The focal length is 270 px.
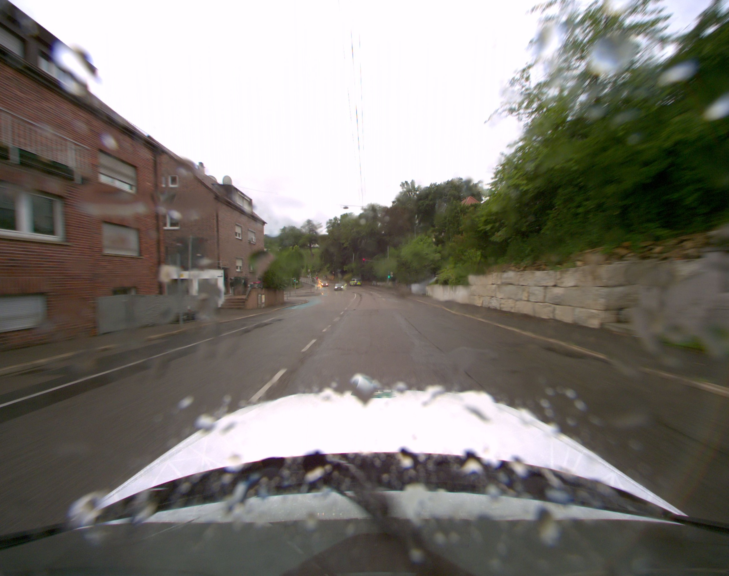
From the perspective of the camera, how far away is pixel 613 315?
8.36 meters

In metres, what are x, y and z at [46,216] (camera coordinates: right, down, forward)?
(-10.00, -2.14, 8.45)

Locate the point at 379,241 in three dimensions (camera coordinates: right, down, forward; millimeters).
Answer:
(2654, -12390, 75749)

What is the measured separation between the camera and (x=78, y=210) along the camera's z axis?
8.30 m

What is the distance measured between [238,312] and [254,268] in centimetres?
1094

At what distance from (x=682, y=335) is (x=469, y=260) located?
22.4m

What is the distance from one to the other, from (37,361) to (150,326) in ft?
17.6

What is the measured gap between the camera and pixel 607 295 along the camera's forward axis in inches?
326

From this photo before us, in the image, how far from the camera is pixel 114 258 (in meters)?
11.6

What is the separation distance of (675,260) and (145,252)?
66.1 feet

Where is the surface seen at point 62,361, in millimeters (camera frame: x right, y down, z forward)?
(-6993, 1684, 6208)

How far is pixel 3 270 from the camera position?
6563mm

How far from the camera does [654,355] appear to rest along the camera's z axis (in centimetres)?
551

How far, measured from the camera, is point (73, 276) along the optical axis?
815 cm

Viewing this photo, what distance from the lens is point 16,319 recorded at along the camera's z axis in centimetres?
691

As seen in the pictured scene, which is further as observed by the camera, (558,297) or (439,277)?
(439,277)

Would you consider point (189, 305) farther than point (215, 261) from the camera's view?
No

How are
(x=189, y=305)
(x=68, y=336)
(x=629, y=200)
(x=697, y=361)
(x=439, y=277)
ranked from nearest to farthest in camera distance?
(x=697, y=361)
(x=68, y=336)
(x=629, y=200)
(x=189, y=305)
(x=439, y=277)

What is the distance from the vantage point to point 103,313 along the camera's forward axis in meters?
9.11

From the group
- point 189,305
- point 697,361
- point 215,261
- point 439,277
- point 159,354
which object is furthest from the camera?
point 439,277

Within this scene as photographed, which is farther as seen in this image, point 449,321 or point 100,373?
point 449,321

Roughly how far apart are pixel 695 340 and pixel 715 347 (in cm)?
34

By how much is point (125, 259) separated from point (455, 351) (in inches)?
566
